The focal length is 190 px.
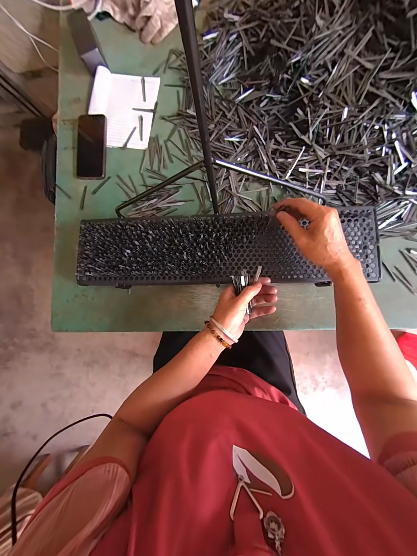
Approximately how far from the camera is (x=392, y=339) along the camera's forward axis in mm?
274

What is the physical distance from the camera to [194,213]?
0.469 metres

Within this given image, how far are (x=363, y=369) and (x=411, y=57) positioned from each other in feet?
1.860

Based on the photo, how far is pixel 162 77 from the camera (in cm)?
50.3

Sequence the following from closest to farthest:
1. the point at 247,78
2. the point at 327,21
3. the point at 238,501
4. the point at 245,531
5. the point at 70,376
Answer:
the point at 245,531 → the point at 238,501 → the point at 327,21 → the point at 247,78 → the point at 70,376

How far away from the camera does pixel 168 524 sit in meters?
0.158

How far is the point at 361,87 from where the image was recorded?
1.248 ft

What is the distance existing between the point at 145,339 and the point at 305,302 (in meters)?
0.963

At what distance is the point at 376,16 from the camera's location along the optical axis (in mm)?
365

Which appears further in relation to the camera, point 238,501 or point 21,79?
point 21,79

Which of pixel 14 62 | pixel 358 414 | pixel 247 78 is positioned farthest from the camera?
pixel 14 62

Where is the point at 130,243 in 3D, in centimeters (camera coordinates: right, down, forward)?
(-16.0, -7.0, 39.1)

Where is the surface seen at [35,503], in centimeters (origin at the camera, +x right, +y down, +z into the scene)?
(-53.0, 69.2, 58.5)

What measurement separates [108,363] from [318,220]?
127.0cm

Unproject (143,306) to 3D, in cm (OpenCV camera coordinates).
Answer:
(-15.7, 6.9, 46.6)

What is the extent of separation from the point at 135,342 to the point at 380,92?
1304mm

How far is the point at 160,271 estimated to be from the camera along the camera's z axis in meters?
0.390

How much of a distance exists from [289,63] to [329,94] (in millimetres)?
107

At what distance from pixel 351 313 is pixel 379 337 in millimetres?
43

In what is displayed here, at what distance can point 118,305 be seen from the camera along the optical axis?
47.2 cm

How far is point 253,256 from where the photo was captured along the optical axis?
37.9 centimetres

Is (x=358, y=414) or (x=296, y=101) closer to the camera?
(x=358, y=414)

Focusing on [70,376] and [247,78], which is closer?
[247,78]
